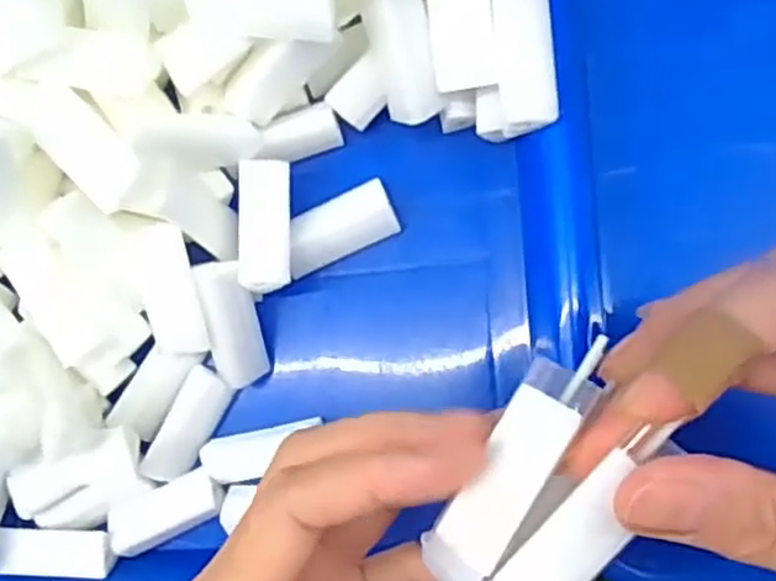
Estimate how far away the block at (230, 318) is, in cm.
29.2
